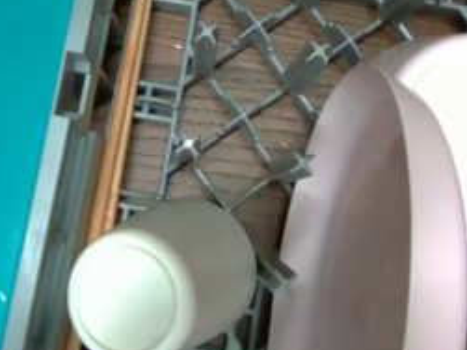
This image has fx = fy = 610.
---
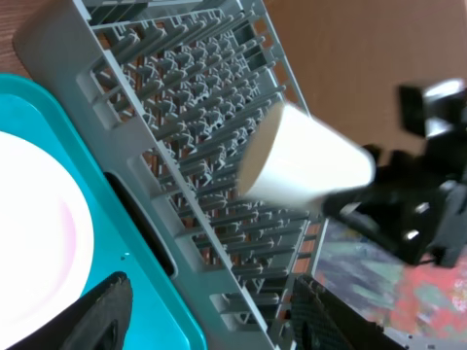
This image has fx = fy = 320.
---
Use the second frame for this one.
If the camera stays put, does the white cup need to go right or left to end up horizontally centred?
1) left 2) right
1
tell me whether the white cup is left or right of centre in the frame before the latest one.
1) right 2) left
2
